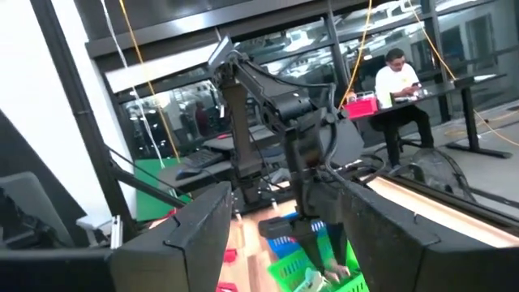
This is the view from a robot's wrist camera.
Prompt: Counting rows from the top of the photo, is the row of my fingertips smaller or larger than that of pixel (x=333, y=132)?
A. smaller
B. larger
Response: B. larger

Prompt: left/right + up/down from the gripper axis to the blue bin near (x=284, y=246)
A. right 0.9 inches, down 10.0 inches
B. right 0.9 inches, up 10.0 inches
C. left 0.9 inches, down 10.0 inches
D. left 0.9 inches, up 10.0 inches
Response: A. right 0.9 inches, down 10.0 inches

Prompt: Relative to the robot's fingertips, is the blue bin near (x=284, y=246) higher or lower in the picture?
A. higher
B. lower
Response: B. lower

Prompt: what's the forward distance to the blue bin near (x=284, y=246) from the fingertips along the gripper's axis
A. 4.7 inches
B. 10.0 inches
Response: B. 10.0 inches

